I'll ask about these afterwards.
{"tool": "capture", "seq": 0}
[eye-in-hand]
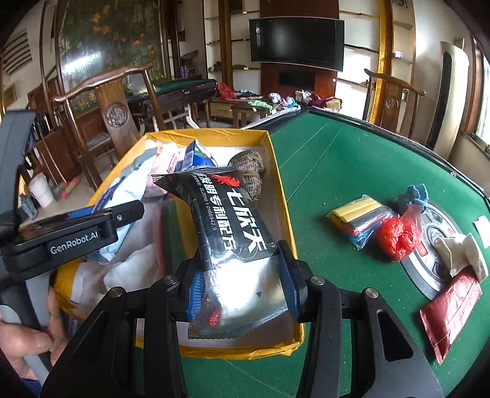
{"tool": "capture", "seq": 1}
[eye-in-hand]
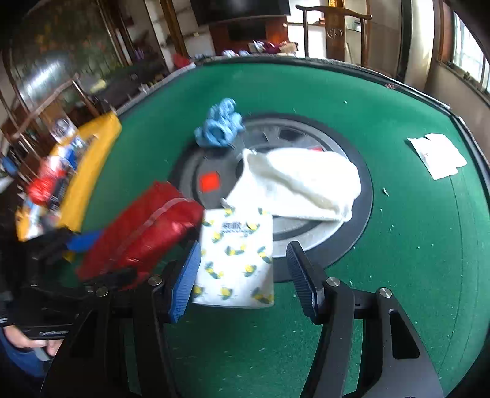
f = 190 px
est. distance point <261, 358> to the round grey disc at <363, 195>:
0.17m
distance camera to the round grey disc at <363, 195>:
0.17m
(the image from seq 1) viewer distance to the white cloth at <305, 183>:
0.16m
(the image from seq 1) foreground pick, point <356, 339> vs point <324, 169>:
Point <356, 339>
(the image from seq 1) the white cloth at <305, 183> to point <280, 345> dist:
0.14m
